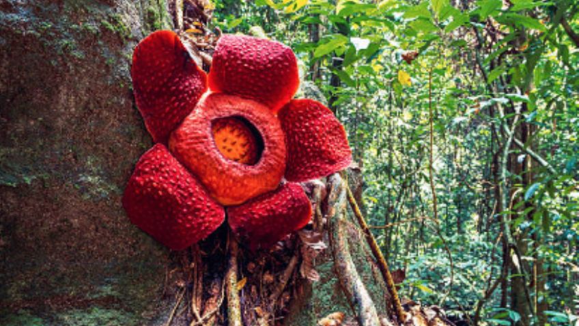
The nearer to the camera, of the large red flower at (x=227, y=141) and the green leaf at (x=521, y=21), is the large red flower.
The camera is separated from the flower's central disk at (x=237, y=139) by 1.6 m.
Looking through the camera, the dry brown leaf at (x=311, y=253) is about 1.7 m away.
